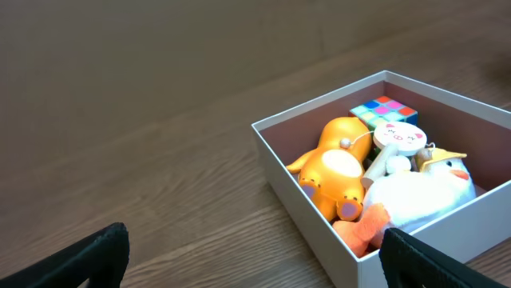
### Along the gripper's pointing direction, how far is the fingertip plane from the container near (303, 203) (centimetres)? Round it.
10 centimetres

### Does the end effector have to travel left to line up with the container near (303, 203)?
No

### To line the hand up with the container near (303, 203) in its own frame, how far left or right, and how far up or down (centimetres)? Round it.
Right: 4 centimetres, down: 6 centimetres

